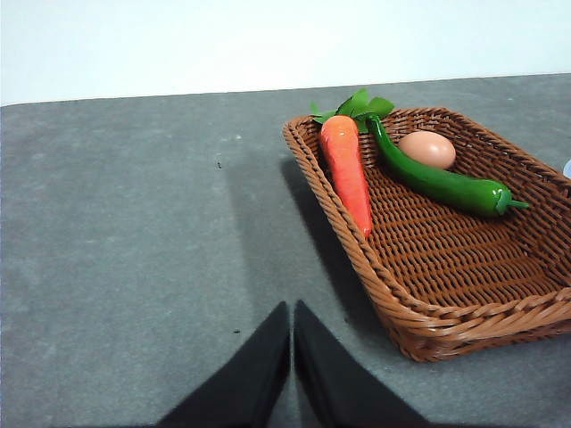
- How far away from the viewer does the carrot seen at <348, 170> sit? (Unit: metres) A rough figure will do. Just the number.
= 0.36
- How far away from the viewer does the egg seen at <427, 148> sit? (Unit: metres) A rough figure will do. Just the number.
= 0.41
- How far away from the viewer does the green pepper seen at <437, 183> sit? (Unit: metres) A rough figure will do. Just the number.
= 0.37
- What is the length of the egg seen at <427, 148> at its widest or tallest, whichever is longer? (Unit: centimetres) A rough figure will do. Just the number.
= 6
